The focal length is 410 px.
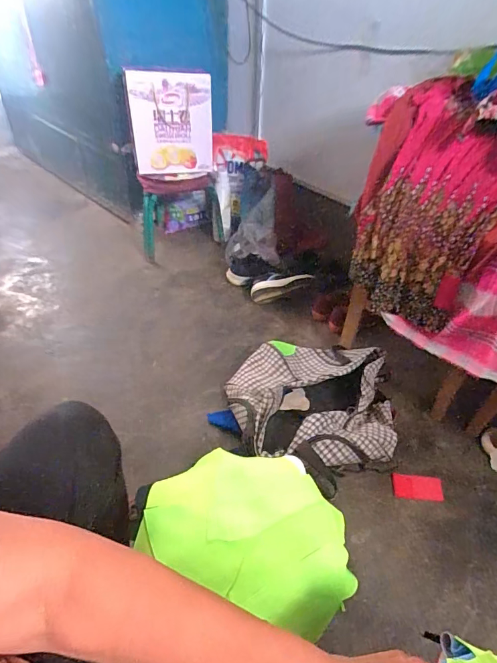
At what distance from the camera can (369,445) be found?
101.9cm

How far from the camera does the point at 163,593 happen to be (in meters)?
0.269

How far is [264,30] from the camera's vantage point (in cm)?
147.4

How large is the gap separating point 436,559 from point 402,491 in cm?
18.3

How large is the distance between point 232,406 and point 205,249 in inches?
36.40

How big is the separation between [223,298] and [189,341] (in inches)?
10.03

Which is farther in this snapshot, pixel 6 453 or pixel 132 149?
pixel 132 149

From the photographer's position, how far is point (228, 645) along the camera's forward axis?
0.849ft

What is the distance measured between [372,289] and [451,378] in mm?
379

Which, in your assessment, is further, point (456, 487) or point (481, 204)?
point (456, 487)

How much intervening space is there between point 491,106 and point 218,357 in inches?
37.62

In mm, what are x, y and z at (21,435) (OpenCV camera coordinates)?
(-316, 149, 575)

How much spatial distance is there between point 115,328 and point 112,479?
944 millimetres

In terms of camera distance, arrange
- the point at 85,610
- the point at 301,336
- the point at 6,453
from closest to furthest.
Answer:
the point at 85,610, the point at 6,453, the point at 301,336

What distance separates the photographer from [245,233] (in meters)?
1.758

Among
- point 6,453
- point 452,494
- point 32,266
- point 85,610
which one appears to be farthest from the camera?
point 32,266

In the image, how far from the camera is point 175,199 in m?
1.809

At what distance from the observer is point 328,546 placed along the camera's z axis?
22.66 inches

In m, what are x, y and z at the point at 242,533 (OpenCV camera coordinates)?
(-0.009, 0.311, 0.588)

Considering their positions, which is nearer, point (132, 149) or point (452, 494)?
point (452, 494)

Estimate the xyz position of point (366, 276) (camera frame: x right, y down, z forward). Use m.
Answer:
(0.320, -0.142, 1.120)

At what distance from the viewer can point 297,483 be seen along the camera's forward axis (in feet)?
2.153

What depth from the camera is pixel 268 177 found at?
1.722m
